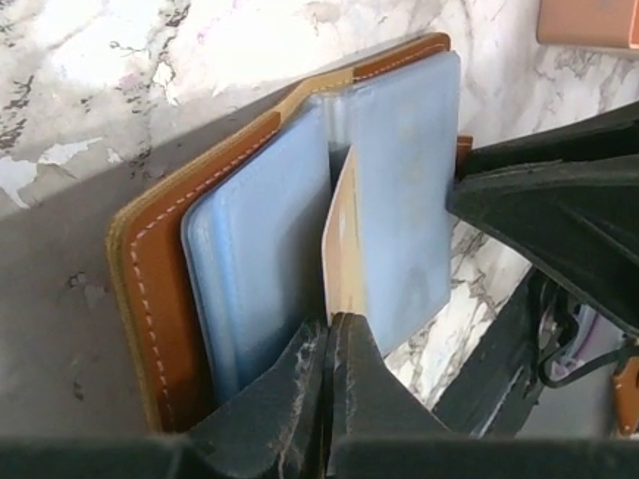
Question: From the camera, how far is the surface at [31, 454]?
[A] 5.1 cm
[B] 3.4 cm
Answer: [B]

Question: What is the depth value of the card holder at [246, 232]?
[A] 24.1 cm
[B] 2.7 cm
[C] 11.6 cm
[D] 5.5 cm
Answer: [C]

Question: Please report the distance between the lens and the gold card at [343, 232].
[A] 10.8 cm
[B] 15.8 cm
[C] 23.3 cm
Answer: [B]

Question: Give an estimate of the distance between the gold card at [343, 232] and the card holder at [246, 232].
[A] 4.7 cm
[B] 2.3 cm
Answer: [A]

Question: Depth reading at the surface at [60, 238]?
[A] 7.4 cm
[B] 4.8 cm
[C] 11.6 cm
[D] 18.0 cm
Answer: [C]

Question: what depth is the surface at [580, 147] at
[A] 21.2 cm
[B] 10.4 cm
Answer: [A]

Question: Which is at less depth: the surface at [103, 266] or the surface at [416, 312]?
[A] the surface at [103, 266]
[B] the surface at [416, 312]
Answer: [A]

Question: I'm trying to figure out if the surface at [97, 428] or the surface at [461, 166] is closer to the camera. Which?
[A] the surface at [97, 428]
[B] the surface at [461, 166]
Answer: [A]

